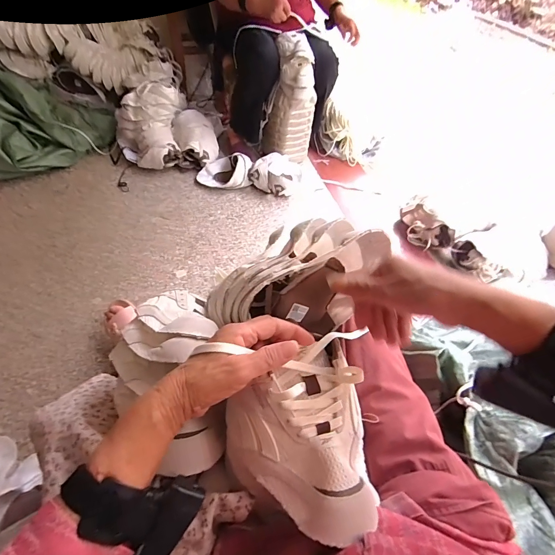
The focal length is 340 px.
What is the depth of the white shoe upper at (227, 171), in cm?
137.6
